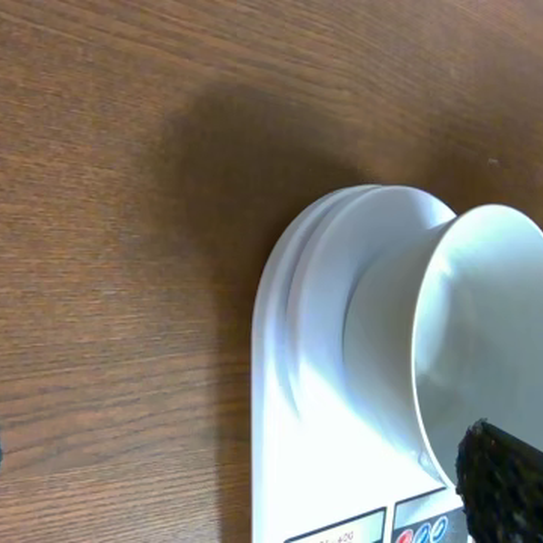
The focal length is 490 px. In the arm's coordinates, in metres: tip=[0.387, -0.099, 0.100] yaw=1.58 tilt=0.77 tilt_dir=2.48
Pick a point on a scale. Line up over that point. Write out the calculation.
Scale: pixel (346, 490)
Going straight down, the gripper lands at: (86, 387)
Offset right in the picture ≈ 0.119 m
Offset up in the picture ≈ -0.052 m
Picture right, in the arm's axes = (cos(yaw), sin(yaw)) = (cos(1.58), sin(1.58)) = (-0.009, 1.000)
Picture up, in the arm's axes = (-sin(yaw), cos(yaw)) = (-1.000, -0.009)
Move = offset right * picture right + offset up * picture up = 0.119 * (-0.009, 1.000) + (-0.052) * (-1.000, -0.009) = (0.051, 0.119) m
New position = tip + move = (0.387, -0.099) + (0.051, 0.119) = (0.438, 0.020) m
Length of the move = sqrt(0.051^2 + 0.119^2) = 0.129 m
Lined up before moving (within 0.02 m)? 0.129 >= 0.02, so no
